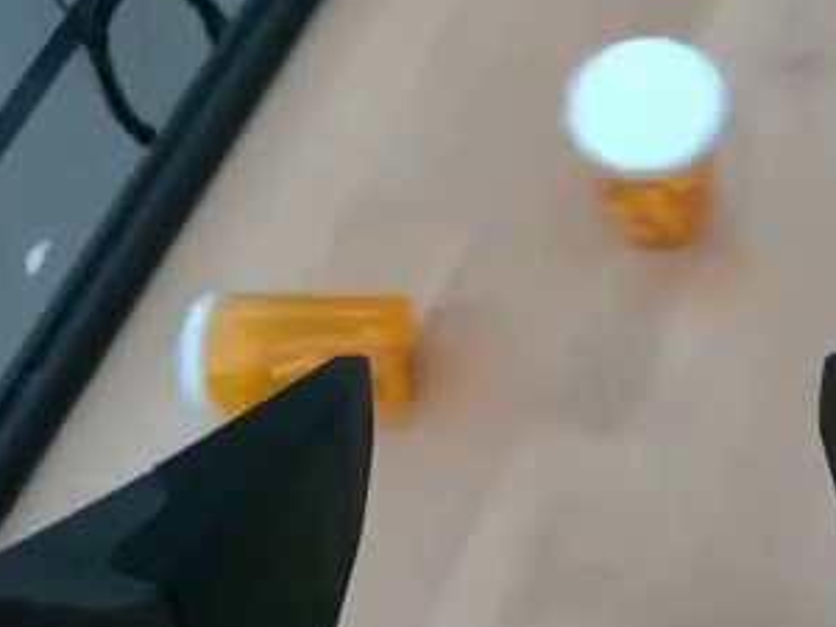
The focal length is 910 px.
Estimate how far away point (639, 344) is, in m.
0.297
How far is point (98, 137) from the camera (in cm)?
153.5
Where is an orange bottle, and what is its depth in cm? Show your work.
Position in the image: (254, 335)
Edges: (179, 353), (416, 353)
Span in pixels = 416 − 179 = 237 px
Actual span ≈ 7.4 cm
Distance from the camera = focal length × actual span ÷ span in pixels = 910 × 7.4 ÷ 237 = 28.4 cm
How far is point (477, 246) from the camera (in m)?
0.324
